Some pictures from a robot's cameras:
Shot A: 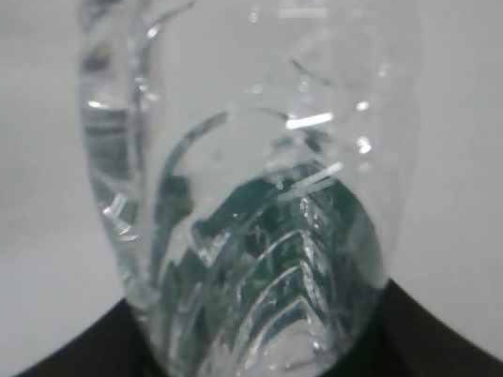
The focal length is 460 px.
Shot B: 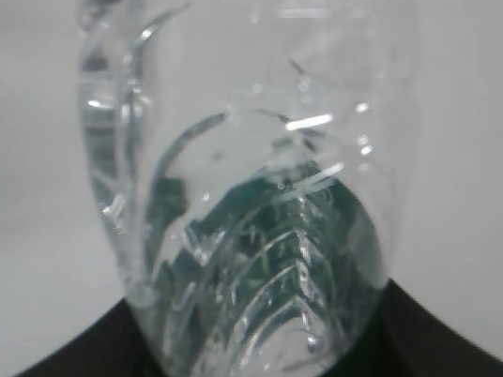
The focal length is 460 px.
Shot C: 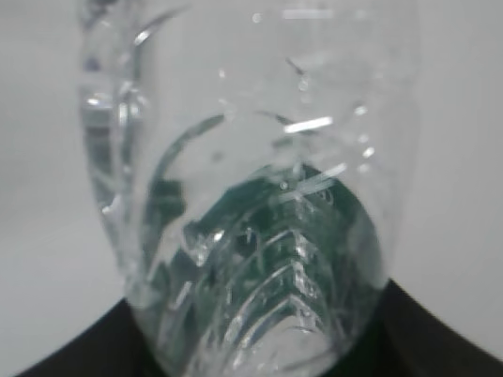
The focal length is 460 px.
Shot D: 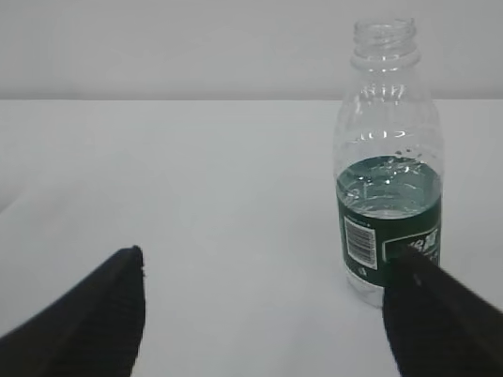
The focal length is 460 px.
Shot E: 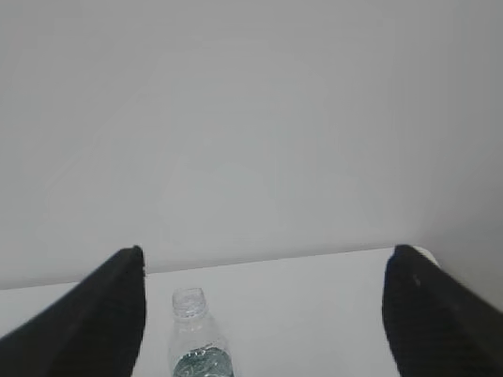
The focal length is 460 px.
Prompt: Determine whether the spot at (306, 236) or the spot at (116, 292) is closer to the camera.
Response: spot at (116, 292)

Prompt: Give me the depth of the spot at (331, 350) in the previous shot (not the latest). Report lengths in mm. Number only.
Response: 275

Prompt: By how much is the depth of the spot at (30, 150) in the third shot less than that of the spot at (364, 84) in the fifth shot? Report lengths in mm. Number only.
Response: 331

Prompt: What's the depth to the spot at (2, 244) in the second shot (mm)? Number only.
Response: 283

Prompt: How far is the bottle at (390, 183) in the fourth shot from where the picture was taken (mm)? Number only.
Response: 243

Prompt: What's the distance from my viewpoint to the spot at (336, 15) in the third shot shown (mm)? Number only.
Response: 343

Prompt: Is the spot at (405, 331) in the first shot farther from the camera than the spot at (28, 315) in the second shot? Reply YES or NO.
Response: NO

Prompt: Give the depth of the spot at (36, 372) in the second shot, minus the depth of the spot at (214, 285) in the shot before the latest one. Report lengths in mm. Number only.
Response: -264

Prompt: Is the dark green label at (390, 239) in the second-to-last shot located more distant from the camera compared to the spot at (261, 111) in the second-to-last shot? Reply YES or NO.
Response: NO

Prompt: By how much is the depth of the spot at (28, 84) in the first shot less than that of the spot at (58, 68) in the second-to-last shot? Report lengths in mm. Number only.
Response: 381

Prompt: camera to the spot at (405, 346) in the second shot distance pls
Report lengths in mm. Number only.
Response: 74

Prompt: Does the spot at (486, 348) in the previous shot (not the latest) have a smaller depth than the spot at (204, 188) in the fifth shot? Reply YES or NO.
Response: YES

